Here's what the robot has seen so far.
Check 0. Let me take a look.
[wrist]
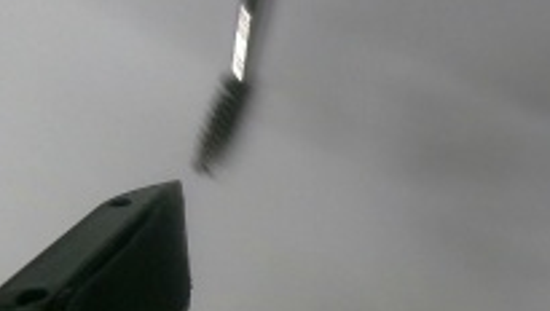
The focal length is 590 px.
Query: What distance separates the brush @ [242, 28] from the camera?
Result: roughly 15.5 cm
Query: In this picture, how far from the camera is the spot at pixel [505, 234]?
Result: roughly 14.5 cm
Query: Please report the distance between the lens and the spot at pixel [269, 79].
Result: roughly 15.6 cm
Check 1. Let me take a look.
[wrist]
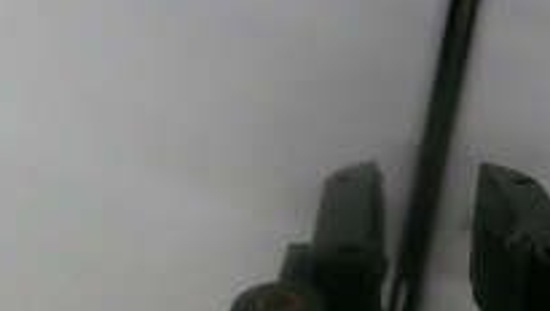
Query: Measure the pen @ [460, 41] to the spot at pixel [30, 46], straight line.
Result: roughly 8.3 cm
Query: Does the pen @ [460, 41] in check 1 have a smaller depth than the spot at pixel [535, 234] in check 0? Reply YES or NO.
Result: YES
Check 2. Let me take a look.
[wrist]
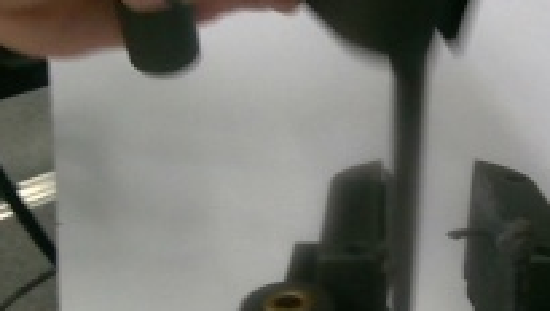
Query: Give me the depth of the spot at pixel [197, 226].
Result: roughly 32.1 cm
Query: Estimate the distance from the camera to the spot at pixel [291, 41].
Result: roughly 41.7 cm
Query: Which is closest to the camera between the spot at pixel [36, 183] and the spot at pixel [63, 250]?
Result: the spot at pixel [63, 250]
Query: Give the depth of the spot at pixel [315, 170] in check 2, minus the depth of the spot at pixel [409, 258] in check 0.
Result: 17.1 cm
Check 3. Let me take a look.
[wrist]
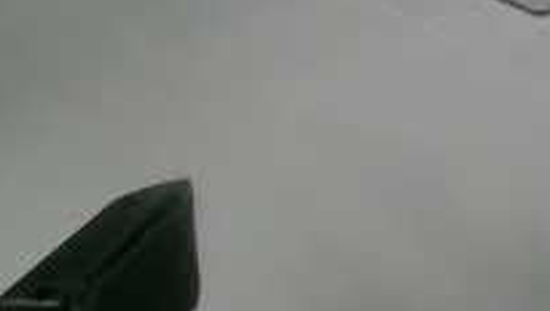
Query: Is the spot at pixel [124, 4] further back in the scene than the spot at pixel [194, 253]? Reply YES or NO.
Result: YES
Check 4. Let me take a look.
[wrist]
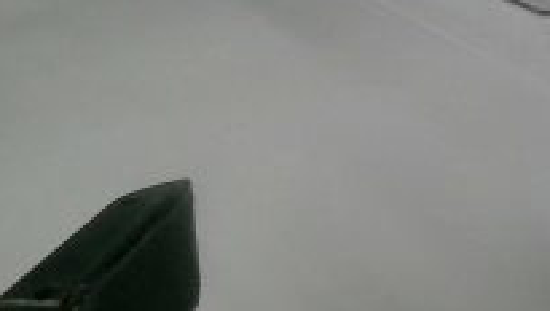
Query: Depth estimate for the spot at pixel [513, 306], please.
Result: roughly 17.8 cm
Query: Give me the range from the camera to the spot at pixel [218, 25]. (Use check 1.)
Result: roughly 11.7 cm
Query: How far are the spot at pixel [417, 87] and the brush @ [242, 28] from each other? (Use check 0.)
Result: roughly 4.7 cm
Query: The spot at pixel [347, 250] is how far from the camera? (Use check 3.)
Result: roughly 20.8 cm
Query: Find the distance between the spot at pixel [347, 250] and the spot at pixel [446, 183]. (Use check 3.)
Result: roughly 4.6 cm
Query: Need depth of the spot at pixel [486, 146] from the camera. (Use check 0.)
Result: roughly 14.2 cm
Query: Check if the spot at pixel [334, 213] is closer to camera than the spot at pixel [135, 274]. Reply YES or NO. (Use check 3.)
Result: NO
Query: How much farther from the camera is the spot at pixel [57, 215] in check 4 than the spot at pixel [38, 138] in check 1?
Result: 12.9 cm
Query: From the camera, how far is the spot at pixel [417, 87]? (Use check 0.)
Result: roughly 14.5 cm
